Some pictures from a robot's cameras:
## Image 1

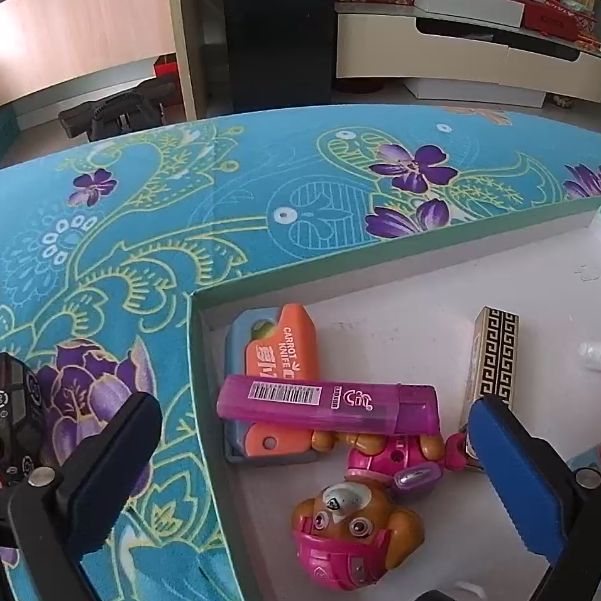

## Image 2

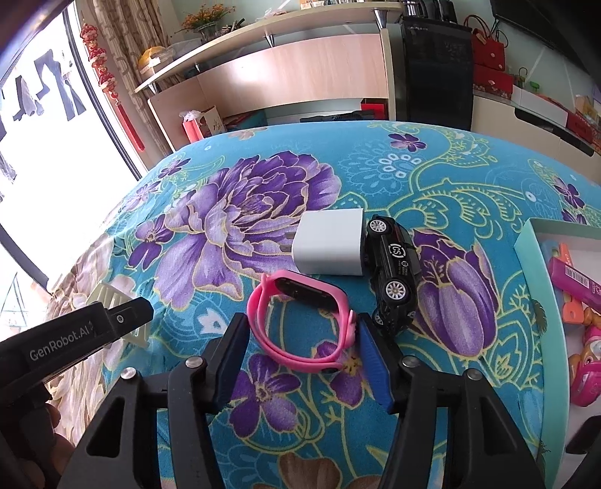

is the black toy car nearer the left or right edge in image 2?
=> right
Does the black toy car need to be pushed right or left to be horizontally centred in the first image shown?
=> right
